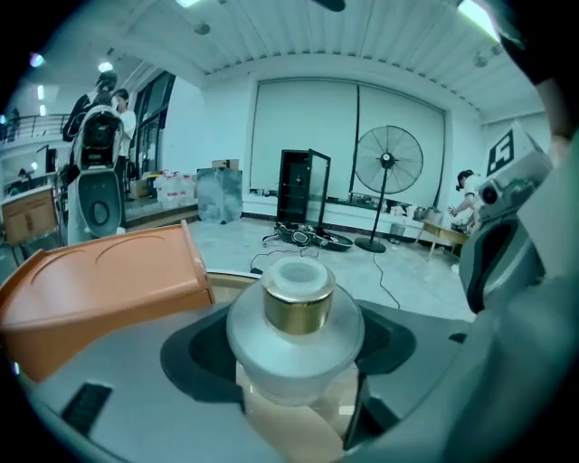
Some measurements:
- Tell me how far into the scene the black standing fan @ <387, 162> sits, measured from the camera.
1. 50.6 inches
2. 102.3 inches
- 1
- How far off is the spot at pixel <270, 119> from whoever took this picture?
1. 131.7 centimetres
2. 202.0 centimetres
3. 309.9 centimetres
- 2
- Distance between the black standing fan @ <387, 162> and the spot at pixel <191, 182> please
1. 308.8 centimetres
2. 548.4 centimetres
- 1
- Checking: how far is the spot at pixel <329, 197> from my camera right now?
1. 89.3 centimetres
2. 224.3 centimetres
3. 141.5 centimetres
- 2
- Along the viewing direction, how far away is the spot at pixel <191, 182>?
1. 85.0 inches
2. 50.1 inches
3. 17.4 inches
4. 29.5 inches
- 1
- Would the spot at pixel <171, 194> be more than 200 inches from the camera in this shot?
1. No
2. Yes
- 1
